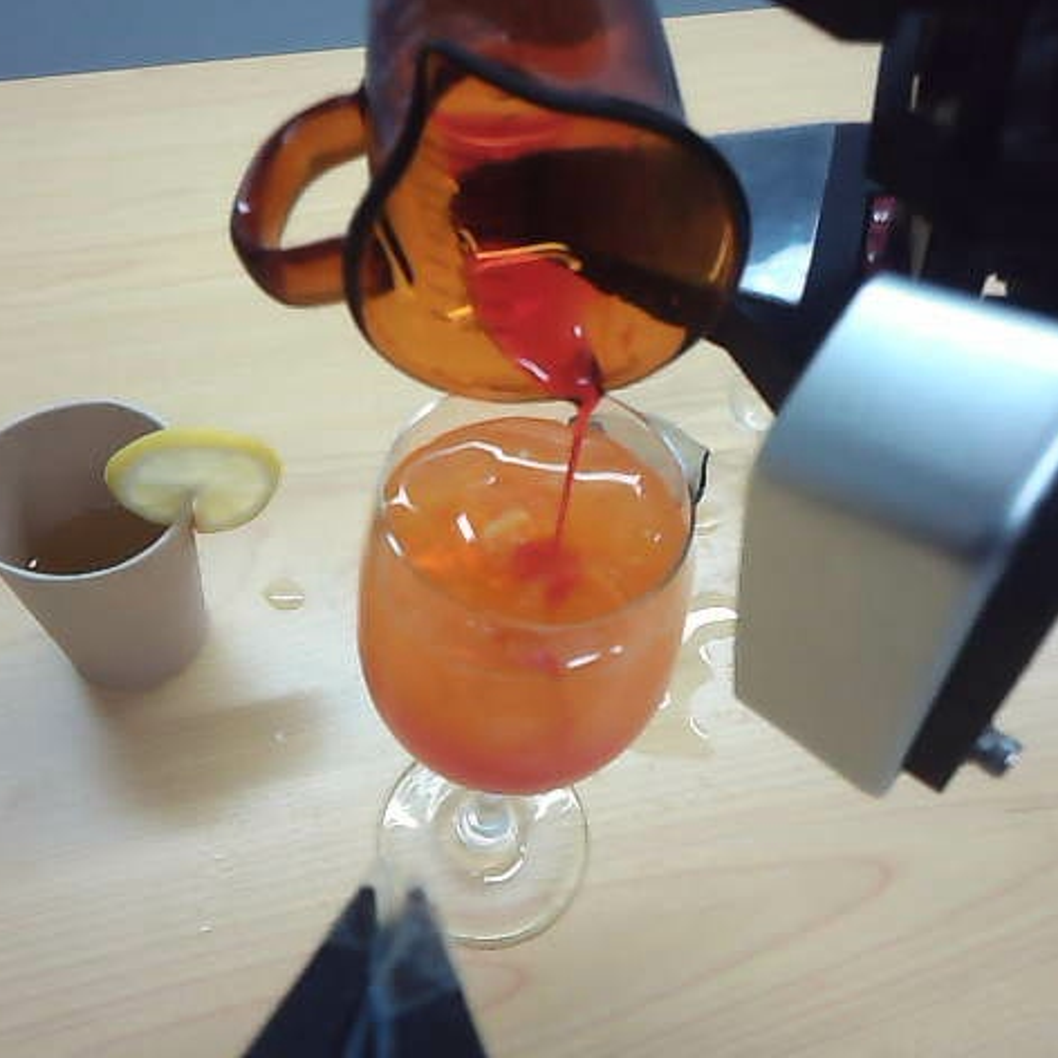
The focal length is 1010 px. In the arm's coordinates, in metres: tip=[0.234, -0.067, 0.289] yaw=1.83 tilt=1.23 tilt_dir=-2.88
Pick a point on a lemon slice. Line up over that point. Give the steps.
Lemon slice: at (193, 474)
Where the gripper would land: below the picture
Error right in the picture ≈ -0.085 m
Error up in the picture ≈ 0.191 m
Picture right, in the arm's axes = (cos(yaw), sin(yaw)) = (cos(1.83), sin(1.83)) = (-0.256, 0.967)
Picture up, in the arm's axes = (-sin(yaw), cos(yaw)) = (-0.967, -0.256)
Move = error right · picture right + error up · picture up = -0.085 · (-0.256, 0.967) + 0.191 · (-0.967, -0.256) = (-0.163, -0.131) m
New position = tip + move = (0.234, -0.067) + (-0.163, -0.131) = (0.071, -0.198) m
Length of the move = √((-0.163)² + (-0.131)²) = 0.209 m
Lined up before the move (within 0.02 m)? 0.209 ≥ 0.02, so no
